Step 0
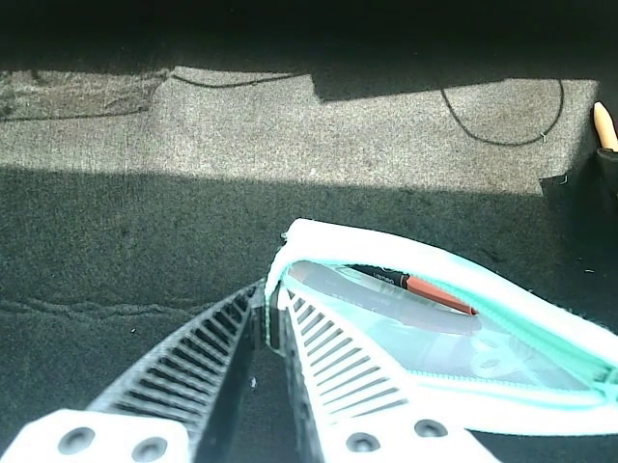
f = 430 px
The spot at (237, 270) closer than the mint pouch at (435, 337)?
no

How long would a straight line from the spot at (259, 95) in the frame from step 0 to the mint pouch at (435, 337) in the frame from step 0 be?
approx. 15.5 centimeters

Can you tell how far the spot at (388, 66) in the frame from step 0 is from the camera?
approx. 24.0 centimeters

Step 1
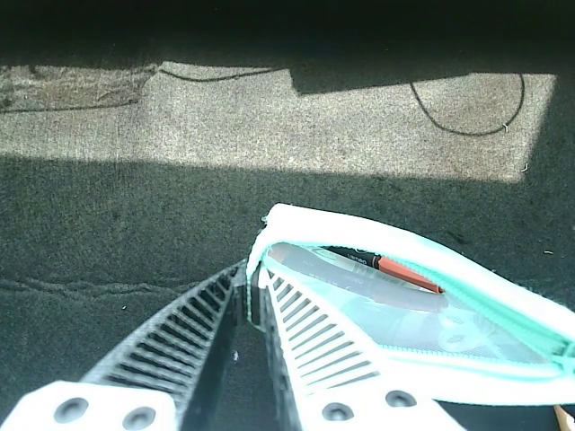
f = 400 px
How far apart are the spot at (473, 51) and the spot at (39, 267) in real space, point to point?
approx. 33.7 centimeters

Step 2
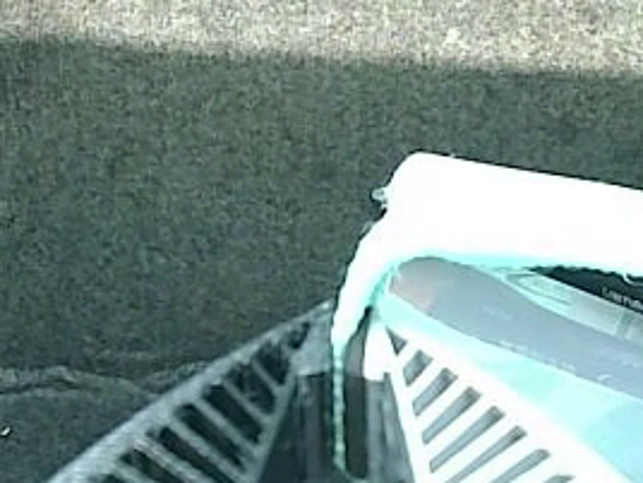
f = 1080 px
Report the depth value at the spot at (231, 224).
approx. 25.0 centimeters

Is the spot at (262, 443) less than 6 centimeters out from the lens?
no

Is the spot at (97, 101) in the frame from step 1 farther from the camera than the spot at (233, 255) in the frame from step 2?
yes

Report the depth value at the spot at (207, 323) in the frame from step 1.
approx. 10.6 centimeters

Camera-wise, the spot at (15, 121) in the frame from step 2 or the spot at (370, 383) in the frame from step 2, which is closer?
the spot at (370, 383) in the frame from step 2

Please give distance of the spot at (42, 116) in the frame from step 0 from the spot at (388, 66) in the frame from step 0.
approx. 19.5 centimeters

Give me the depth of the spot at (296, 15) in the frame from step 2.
approx. 24.2 centimeters

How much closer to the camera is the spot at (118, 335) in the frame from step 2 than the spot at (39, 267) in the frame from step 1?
3.8 centimeters

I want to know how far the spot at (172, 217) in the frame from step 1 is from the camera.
approx. 28.6 centimeters

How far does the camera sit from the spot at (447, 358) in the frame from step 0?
approx. 17.2 centimeters

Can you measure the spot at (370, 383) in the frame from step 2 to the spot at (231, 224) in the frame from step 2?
approx. 11.9 centimeters

